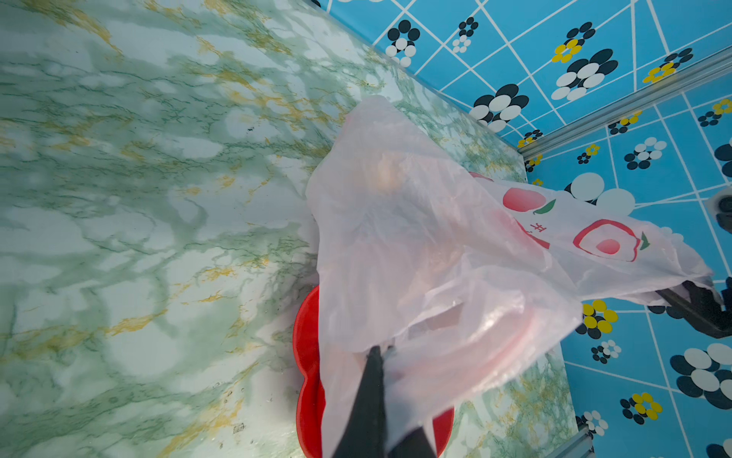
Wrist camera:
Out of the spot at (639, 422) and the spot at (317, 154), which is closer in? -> spot at (317, 154)
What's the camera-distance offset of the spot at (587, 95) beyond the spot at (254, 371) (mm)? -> 426
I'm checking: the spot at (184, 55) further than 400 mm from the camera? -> Nope.
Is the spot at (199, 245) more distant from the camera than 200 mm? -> Yep.
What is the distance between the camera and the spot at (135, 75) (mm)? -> 256
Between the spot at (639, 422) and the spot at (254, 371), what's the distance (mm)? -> 843
